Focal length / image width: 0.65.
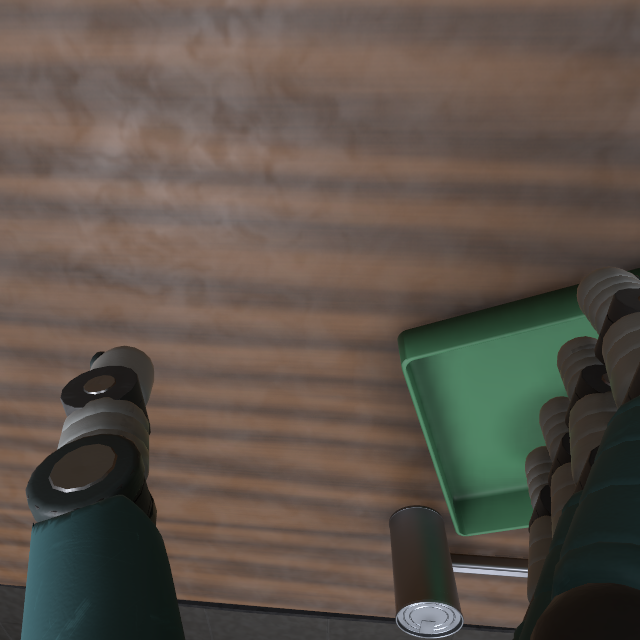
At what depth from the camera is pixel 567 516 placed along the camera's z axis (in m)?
0.08

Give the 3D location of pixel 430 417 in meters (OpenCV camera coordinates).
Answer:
(0.114, 0.101, 0.434)

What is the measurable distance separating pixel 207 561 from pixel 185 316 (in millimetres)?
396

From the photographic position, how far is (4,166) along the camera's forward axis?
349 millimetres

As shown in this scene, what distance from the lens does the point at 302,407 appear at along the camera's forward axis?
0.45 meters

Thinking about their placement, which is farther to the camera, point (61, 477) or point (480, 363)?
point (480, 363)

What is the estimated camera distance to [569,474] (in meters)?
0.11

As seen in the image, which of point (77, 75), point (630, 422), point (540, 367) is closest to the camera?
point (630, 422)

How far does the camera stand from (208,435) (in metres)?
0.48

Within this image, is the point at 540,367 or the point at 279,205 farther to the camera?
the point at 540,367

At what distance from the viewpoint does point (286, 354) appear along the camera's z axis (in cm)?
41.6

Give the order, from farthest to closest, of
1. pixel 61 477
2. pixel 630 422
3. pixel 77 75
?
pixel 77 75 → pixel 61 477 → pixel 630 422

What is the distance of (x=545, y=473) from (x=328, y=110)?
27.5 cm

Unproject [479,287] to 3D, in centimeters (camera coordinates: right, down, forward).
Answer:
(13.9, -2.8, 36.7)

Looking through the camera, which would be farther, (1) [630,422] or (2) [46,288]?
(2) [46,288]

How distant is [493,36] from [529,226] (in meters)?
0.14

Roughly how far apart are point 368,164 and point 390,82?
0.06 metres

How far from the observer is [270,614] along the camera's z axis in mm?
1994

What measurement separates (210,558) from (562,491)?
60.4 cm

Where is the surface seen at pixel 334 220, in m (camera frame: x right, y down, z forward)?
(0.012, -0.083, 0.349)

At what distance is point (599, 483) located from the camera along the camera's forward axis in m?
0.06

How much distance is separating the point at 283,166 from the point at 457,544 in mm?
497

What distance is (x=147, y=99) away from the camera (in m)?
0.32
